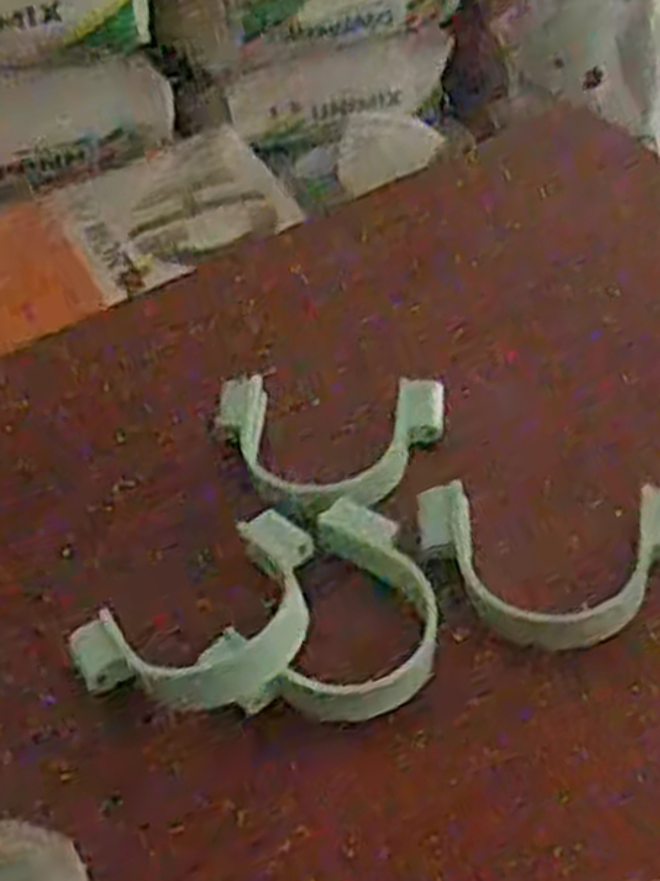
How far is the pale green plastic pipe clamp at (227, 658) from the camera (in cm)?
50.7
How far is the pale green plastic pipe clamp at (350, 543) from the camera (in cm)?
51.4
